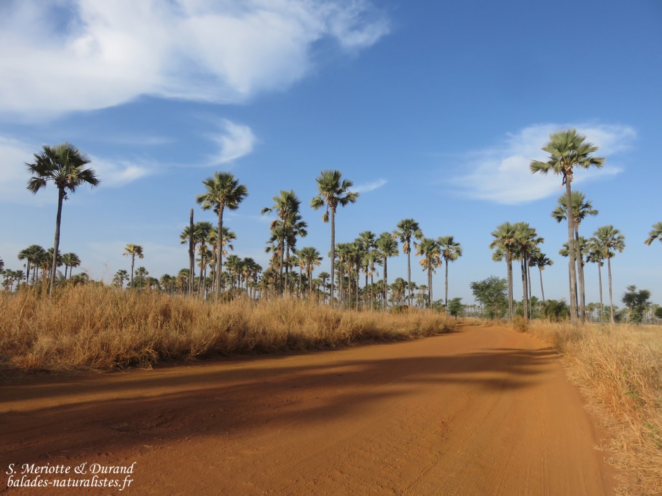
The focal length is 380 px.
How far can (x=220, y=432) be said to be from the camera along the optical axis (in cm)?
439

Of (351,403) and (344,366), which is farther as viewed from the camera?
(344,366)

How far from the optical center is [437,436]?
4863 mm

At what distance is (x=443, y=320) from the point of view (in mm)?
32344

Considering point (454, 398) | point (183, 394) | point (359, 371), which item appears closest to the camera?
point (183, 394)

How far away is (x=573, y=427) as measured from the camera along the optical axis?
547cm

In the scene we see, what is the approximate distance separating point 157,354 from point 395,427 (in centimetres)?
537

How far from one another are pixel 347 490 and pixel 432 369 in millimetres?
6834

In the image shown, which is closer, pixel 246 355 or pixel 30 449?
pixel 30 449

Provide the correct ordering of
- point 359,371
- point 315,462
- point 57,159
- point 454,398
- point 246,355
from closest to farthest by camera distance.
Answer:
point 315,462 → point 454,398 → point 359,371 → point 246,355 → point 57,159

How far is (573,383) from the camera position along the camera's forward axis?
854 centimetres

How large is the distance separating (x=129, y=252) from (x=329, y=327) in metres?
55.9

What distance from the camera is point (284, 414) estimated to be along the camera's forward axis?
525cm

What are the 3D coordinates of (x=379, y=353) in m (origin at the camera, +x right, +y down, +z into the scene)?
(1.57, 3.45, 12.46)

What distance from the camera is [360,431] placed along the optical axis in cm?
482

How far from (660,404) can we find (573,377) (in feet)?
15.1

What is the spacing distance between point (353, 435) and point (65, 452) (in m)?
3.00

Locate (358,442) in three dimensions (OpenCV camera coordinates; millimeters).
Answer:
(322, 2277, 4469)

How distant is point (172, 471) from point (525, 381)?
8.08 meters

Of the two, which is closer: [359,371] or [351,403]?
[351,403]

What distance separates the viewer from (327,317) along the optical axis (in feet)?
50.3

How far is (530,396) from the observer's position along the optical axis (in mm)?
7277

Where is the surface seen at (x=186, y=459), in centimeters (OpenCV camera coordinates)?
(-138, 202, 364)
